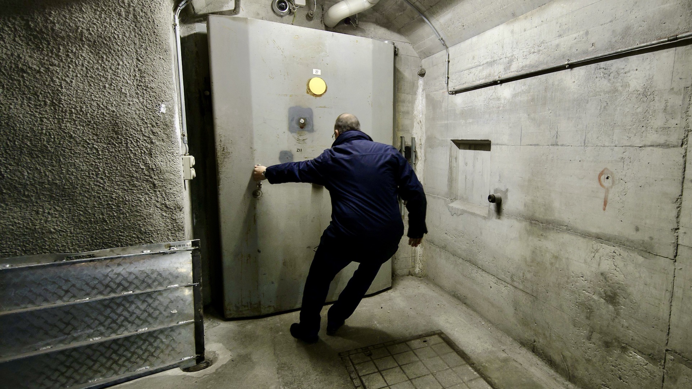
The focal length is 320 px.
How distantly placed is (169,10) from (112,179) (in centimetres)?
101

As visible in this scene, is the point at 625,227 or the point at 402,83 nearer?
the point at 625,227

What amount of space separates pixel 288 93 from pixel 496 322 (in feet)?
7.40

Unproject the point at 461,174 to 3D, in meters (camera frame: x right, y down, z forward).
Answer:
(0.96, -0.17, 2.66)

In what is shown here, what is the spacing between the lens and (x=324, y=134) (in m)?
2.44

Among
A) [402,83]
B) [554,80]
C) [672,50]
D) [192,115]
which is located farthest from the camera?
[402,83]

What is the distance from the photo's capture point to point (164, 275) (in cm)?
174

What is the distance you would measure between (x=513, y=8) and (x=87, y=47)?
7.99ft

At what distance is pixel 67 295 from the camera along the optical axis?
155cm

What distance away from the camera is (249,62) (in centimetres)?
218

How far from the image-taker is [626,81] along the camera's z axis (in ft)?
5.08

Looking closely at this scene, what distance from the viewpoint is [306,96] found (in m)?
2.35

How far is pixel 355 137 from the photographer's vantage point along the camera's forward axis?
2.04 meters

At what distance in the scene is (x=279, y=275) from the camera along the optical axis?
2467 mm

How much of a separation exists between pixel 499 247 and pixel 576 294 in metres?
0.57

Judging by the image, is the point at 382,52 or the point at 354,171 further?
the point at 382,52

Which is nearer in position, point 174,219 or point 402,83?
point 174,219

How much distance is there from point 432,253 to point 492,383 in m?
1.37

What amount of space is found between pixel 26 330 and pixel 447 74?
3.13 metres

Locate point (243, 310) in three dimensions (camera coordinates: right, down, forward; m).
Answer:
(-0.77, 0.87, 2.40)

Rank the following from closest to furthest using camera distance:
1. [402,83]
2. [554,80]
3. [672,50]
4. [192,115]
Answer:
[672,50], [554,80], [192,115], [402,83]

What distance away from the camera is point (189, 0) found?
1.98 meters

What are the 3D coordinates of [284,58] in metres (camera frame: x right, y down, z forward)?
(-0.43, -0.96, 2.26)
